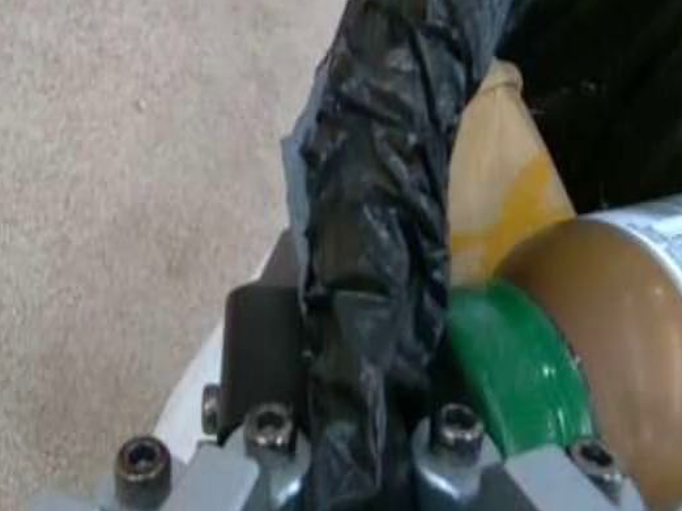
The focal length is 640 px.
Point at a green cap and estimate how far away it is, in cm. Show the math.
Position in the image: (519, 365)
Edges: (471, 385), (565, 344)
Span in the image = sqrt((565 - 471)**2 + (385 - 344)**2) = 103 px
Actual span ~ 1.7 cm
Distance = focal length * actual span / span in the image = 640 * 1.7 / 103 = 10.6 cm
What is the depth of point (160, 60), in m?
0.567
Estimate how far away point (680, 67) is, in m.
0.181
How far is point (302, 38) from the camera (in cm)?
69.0
